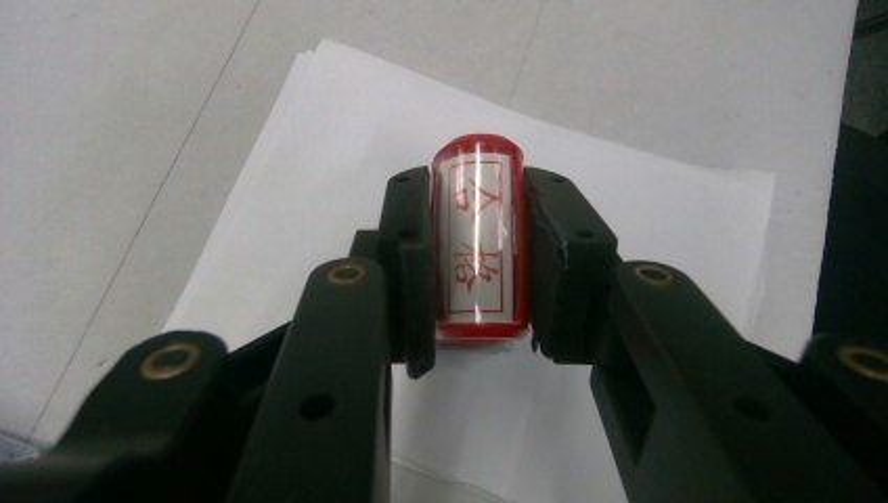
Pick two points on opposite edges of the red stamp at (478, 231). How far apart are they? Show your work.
True size: about 4.7 cm
Endpoints: (475, 134), (483, 340)
Size in the image = sqrt((483 - 475)^2 + (340 - 134)^2) = 206 px
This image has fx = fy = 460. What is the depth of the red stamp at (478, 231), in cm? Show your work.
Distance from the camera = focal length * true size / size in the image = 460 * 4.7 / 206 = 10.5 cm
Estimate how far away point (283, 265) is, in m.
0.130
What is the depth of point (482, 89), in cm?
14.7
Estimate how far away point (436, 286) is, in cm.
10.2
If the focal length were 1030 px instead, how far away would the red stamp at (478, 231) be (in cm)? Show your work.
Distance from the camera = focal length * true size / size in the image = 1030 * 4.7 / 206 = 23.5 cm
